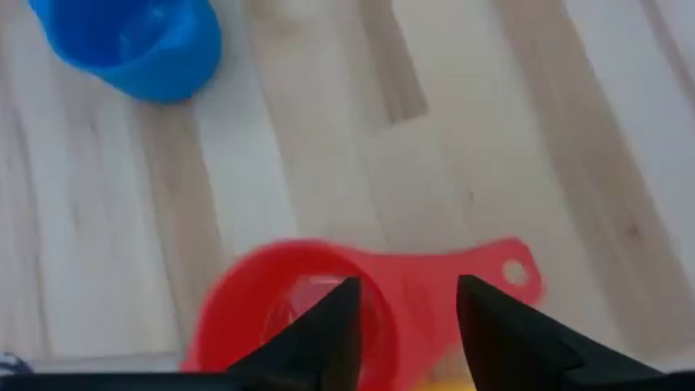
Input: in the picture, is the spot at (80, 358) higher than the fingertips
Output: No.
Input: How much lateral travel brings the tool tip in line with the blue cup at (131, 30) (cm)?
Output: Probably 15.0 cm left.
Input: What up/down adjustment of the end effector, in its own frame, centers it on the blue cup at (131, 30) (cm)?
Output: It's 8.4 cm up in the gripper's frame.
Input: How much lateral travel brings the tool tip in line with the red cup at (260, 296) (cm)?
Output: Probably 6.4 cm left.
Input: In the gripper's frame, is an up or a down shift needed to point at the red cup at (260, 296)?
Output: Move down.
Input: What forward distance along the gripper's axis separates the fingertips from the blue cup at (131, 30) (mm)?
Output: About 157 mm along the axis.
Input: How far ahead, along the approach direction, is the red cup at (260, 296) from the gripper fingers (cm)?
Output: 7.0 cm ahead.
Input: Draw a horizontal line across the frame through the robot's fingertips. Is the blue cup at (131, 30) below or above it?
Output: In the frame, the blue cup at (131, 30) is above the robot's fingertips.
